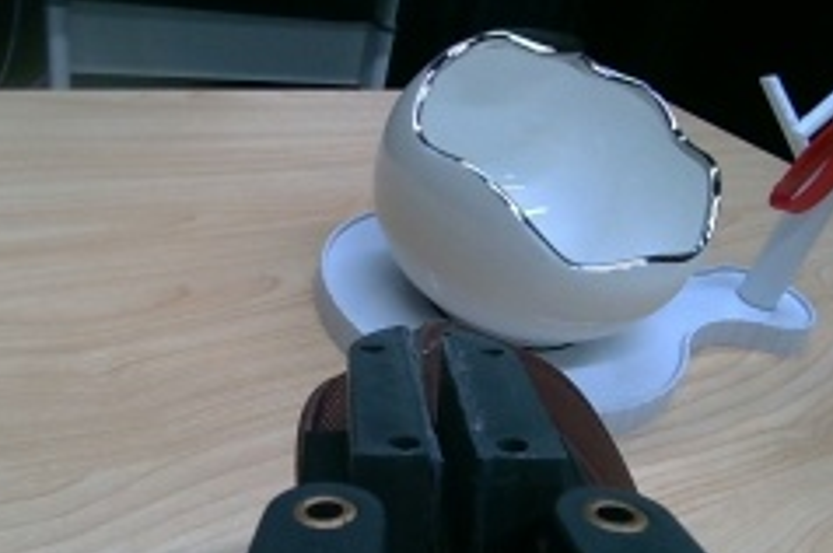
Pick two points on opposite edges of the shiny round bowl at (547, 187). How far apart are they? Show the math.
Actual size ≈ 12.2 cm
Edges: (387, 130), (695, 265)
Apparent size = √((695 − 387)² + (265 − 130)²) = 336 px
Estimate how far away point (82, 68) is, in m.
1.659
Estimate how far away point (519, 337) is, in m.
0.297
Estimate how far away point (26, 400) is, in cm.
25.8
